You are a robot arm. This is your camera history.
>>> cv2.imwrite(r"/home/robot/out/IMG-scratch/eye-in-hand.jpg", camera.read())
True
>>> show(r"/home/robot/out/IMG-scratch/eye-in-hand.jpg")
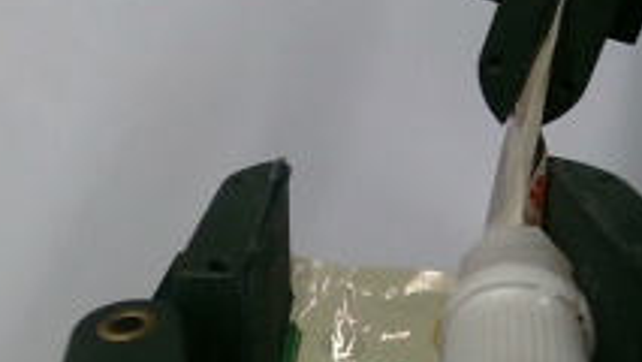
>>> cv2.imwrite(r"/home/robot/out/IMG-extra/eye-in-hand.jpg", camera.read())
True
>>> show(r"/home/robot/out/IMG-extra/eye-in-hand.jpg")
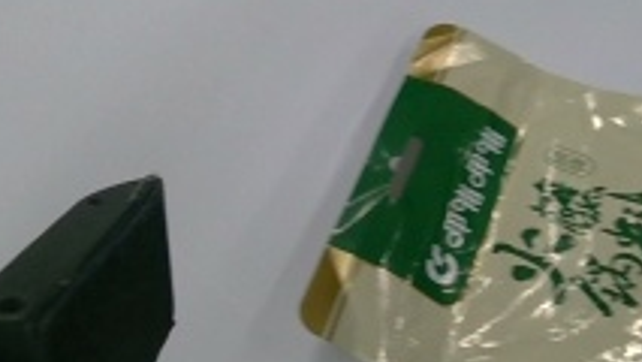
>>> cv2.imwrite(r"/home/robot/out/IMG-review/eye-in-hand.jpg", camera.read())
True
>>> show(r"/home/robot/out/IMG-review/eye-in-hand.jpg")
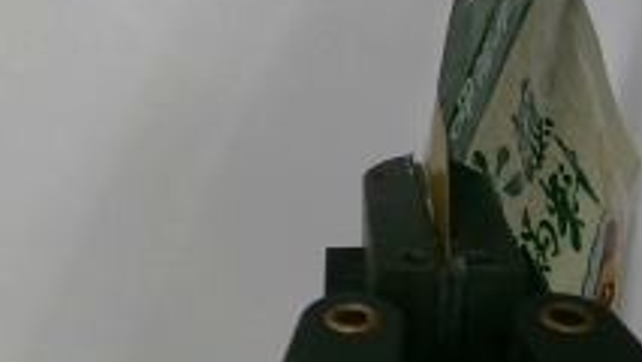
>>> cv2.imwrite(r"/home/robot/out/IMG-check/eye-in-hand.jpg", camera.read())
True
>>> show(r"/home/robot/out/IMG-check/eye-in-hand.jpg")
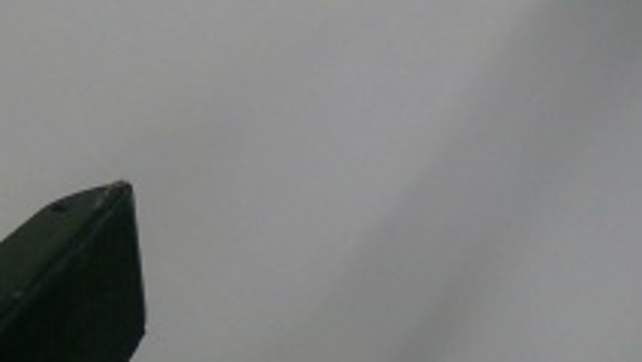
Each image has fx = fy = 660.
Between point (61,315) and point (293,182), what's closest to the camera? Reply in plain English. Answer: Looking at point (61,315) and point (293,182), the camera sits closer to point (61,315).
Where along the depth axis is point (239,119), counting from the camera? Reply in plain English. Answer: The z-distance from the camera to point (239,119) is 24.2 cm.
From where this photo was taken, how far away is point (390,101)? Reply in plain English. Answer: The camera's distance to point (390,101) comes out to 23.9 cm.
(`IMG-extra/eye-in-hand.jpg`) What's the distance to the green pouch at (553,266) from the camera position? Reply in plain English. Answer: The depth of the green pouch at (553,266) is 21.1 cm.
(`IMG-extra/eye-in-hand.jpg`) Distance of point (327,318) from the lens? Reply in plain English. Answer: The distance between the lens and point (327,318) is 19.9 cm.
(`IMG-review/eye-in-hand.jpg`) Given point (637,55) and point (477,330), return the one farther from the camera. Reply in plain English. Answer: Ranking point (637,55) and point (477,330) by depth, the farther comes out as point (637,55).
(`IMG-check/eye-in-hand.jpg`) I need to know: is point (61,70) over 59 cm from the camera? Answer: no
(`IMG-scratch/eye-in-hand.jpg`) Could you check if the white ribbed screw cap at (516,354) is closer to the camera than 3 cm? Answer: no
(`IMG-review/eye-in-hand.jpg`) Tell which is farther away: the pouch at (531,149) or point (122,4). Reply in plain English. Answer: Comparing point (122,4) and the pouch at (531,149), the more distant object is point (122,4).
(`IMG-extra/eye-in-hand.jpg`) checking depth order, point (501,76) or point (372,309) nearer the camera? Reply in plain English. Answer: Of point (372,309) and point (501,76), the one nearer the lens is point (372,309).
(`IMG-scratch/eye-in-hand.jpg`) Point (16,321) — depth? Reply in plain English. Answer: Relative to the camera, point (16,321) sits at a depth of 30.9 cm.
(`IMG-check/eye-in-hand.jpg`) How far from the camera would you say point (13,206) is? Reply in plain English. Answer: The distance from the camera to point (13,206) is 23.3 cm.
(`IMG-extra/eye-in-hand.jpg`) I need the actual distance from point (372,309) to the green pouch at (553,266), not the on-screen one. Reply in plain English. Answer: The segment joining point (372,309) and the green pouch at (553,266) has a length of 6.2 cm.
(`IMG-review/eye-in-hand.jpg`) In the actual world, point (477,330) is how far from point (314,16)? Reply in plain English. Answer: Measured in 3D, the distance from point (477,330) to point (314,16) is 25.7 cm.
